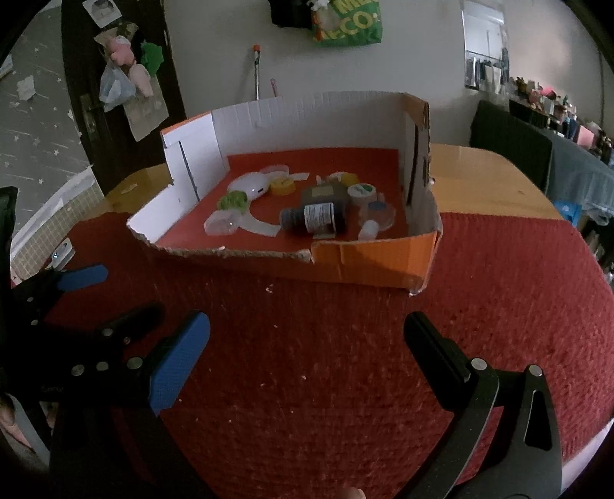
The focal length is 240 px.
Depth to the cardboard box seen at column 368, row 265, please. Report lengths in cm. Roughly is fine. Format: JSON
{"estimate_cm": 14}
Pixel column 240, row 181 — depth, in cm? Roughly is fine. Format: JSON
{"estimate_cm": 27}
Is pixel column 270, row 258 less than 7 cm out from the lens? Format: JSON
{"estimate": false}
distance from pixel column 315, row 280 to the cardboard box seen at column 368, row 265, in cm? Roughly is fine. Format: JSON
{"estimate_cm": 5}
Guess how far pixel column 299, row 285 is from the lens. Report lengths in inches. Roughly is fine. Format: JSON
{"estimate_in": 7}
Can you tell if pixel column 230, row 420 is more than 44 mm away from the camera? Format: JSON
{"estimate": true}
